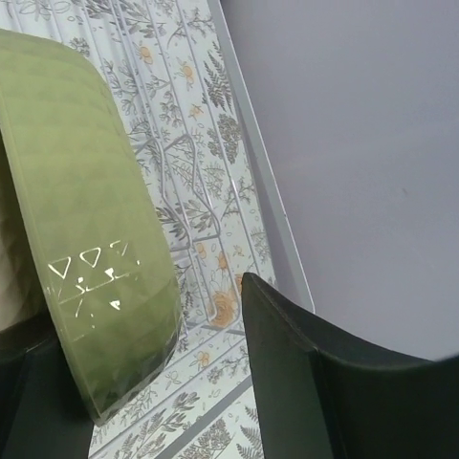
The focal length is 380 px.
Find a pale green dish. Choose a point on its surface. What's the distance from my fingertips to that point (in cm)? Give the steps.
Where the fingertips would meet: at (177, 282), depth: about 14.9 cm
Pale green dish: at (98, 246), depth: about 9.5 cm
Ahead = object depth - fingertip depth = 9.5 - 14.9 = -5.4 cm
Right of the fingertips: about -1.9 cm
Down from the fingertips: about -1.6 cm
Total distance = sqrt(ahead^2 + right^2 + down^2) = sqrt((-5.4)^2 + (-1.9)^2 + (-1.6)^2) = 5.9 cm
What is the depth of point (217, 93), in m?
0.442
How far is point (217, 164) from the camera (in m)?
0.424
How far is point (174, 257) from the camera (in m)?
0.363
